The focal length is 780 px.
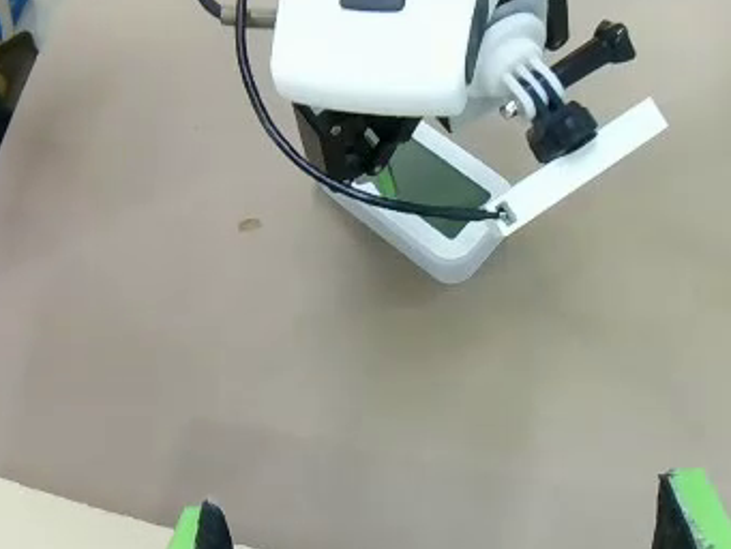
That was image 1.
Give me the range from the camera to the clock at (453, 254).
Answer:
From the viewpoint of this photo, the clock at (453, 254) is 46.8cm away.
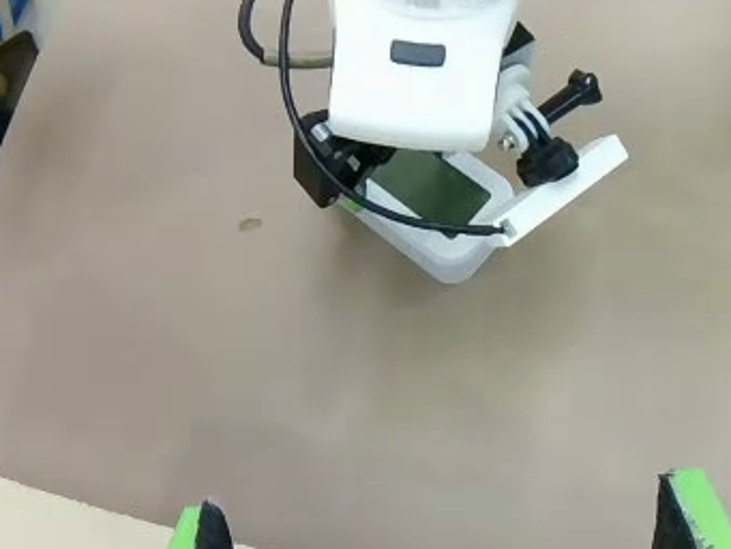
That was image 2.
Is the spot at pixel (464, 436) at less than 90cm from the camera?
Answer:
yes
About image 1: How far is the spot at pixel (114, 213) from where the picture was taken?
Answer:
The z-distance from the camera to the spot at pixel (114, 213) is 56.5cm.
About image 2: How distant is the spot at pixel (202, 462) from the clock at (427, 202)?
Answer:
A string stretched from the clock at (427, 202) to the spot at pixel (202, 462) would measure 22.2cm.
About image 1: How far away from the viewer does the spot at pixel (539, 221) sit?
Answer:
The spot at pixel (539, 221) appears at a camera distance of 51.7cm.
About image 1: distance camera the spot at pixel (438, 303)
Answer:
The estimated depth of the spot at pixel (438, 303) from the camera is 50.6cm.
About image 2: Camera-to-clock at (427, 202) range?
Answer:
The range from the camera to the clock at (427, 202) is 48.3cm.
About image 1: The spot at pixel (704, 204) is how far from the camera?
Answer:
The spot at pixel (704, 204) sits 50.6cm from the camera.
